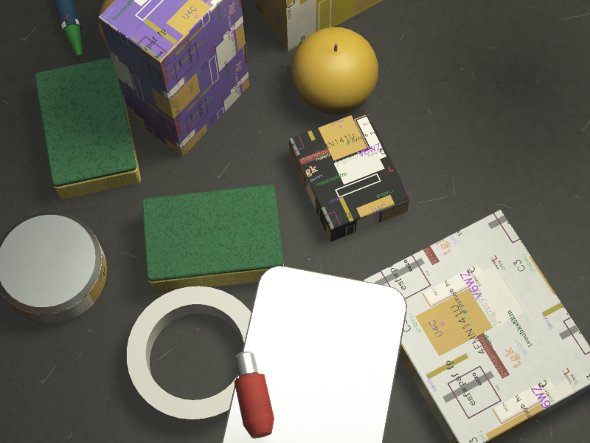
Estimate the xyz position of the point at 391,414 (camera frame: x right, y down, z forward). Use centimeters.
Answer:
(7.5, 14.8, 89.6)

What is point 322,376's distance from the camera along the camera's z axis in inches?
24.56

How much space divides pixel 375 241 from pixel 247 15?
0.240 meters

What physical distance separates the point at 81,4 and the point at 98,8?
0.016m

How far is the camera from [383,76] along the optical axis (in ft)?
3.304

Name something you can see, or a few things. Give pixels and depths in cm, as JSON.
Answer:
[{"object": "box", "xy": [348, 175], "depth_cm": 94.0}, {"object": "sponge", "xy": [86, 129], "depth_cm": 95.5}]

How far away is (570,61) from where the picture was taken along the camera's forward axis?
3.314ft

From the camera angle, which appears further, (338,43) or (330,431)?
(338,43)

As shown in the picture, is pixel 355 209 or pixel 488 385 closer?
pixel 488 385

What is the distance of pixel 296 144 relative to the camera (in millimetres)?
951

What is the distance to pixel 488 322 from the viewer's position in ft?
2.925

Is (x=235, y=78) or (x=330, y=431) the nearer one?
(x=330, y=431)

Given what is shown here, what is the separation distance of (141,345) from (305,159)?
0.200m

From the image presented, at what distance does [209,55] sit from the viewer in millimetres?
895

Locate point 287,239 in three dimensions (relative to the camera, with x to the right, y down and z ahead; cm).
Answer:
(-0.6, 1.5, 95.1)

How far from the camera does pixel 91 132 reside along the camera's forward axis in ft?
3.131

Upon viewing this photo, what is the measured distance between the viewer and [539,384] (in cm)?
87.3

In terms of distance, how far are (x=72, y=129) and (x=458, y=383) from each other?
0.372 metres
